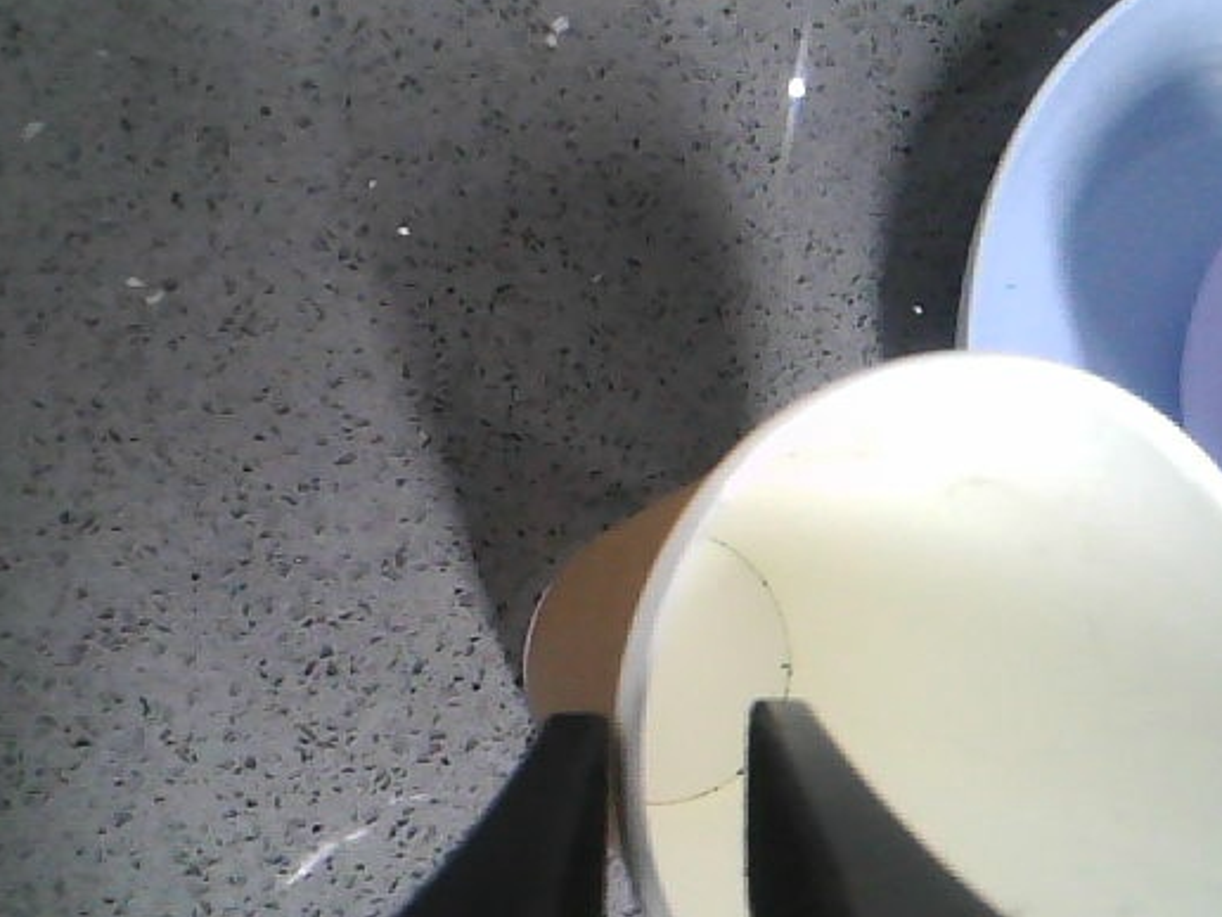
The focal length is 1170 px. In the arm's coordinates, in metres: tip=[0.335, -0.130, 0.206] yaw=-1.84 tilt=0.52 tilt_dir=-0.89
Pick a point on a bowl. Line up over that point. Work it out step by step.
Bowl: pixel (1012, 586)
Spot straight below the gripper: (465, 660)
Error right in the picture: about 0.067 m
Error up in the picture: about 0.018 m
Picture right, in the arm's axes = (cos(yaw), sin(yaw)) = (cos(-1.84), sin(-1.84)) = (-0.266, -0.964)
Picture up, in the arm's axes = (-sin(yaw), cos(yaw)) = (0.964, -0.266)
Move = error right * picture right + error up * picture up = 0.067 * (-0.266, -0.964) + 0.018 * (0.964, -0.266) = (0.000, -0.069) m
Target = tip + move = (0.335, -0.130) + (0.000, -0.069) = (0.335, -0.199) m
Distance to move = sqrt(0.000^2 + (-0.069)^2) = 0.069 m
Already lined up (within 0.02 m)? 0.069 >= 0.02, so no
